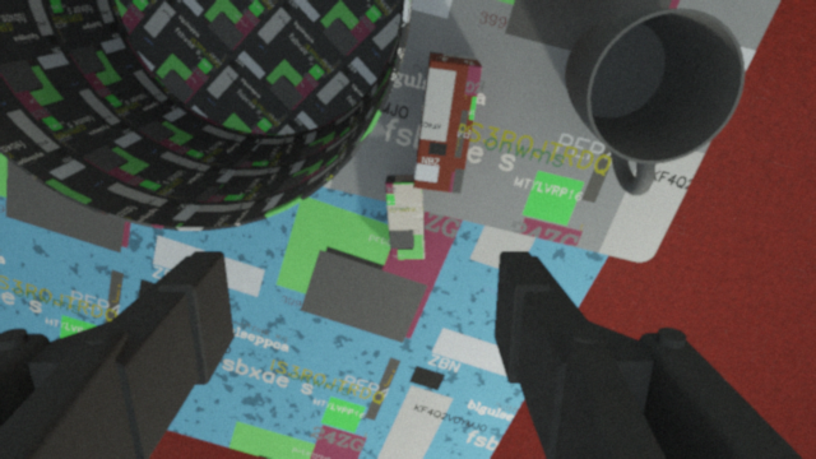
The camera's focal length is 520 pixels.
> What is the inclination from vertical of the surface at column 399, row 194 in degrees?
90
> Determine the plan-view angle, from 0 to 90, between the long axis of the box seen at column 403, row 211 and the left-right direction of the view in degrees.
87
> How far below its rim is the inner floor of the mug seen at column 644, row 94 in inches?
3.0
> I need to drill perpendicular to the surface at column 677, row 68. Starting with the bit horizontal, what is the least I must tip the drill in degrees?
9
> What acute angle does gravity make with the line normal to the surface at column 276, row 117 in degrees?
0
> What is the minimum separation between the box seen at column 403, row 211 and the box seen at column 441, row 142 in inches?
0.2
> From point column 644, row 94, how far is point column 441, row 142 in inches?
5.5
